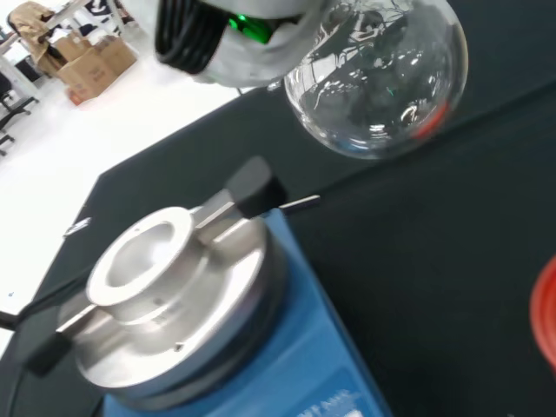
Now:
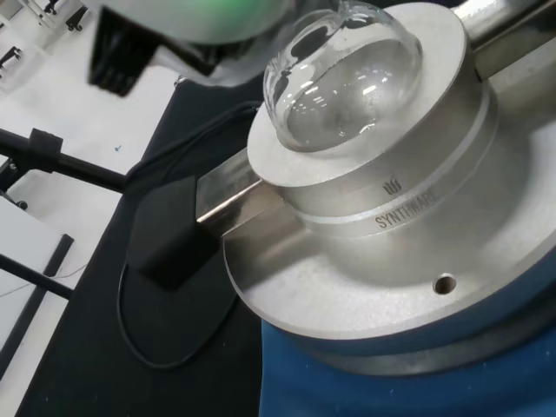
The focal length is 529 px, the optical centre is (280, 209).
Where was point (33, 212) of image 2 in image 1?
out of view
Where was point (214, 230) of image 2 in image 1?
[67, 336]
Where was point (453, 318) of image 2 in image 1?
[182, 363]
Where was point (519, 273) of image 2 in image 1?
[209, 336]
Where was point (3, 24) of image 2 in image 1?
out of view
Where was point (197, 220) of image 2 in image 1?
[57, 330]
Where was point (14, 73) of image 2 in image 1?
out of view
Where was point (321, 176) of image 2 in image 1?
[122, 298]
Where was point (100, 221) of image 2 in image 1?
out of view
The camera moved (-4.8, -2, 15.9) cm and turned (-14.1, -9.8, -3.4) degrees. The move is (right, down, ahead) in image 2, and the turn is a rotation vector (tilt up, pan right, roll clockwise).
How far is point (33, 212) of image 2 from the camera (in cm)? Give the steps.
In image 1: out of view, so can't triangulate
Depth by eye ≈ 297.4 cm
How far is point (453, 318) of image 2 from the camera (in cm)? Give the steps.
In image 1: (182, 363)
Lens distortion: small
Without the rotation = (182, 363) rotated by (14.1, 9.8, 3.4) degrees = (271, 224)
Parallax in x = 271 - 453 = -182 px
Pixels from centre = 271 - 280 = -9 px
Depth = (focal length × move right - pixels from centre × move ahead) / parallax = (529 × (-4.8) - (-9) × 15.9) / (-182) = (-2539.2 - (-143.1)) / (-182) = -2396.1 / (-182) = 13.2 cm
